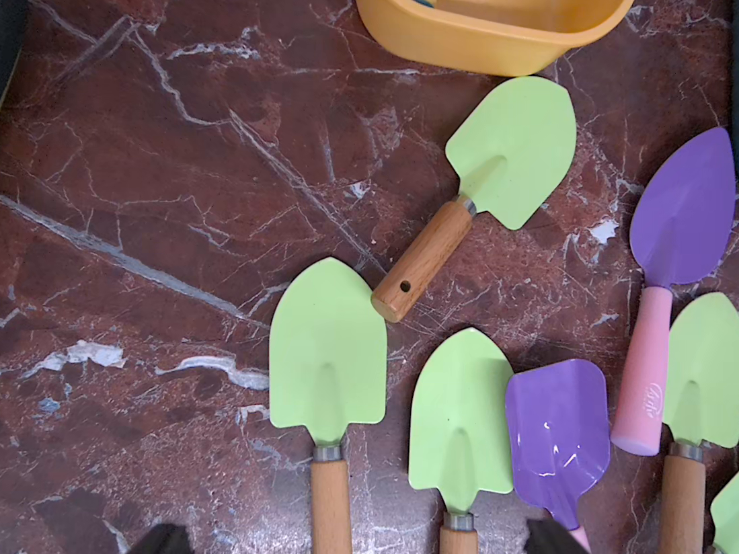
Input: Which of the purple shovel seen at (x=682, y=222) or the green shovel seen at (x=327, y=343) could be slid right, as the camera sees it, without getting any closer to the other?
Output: the purple shovel
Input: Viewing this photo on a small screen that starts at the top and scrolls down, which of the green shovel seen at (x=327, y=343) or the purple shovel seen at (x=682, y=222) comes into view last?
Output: the green shovel
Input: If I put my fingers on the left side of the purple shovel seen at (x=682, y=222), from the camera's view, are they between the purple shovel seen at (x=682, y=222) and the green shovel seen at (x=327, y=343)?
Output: yes
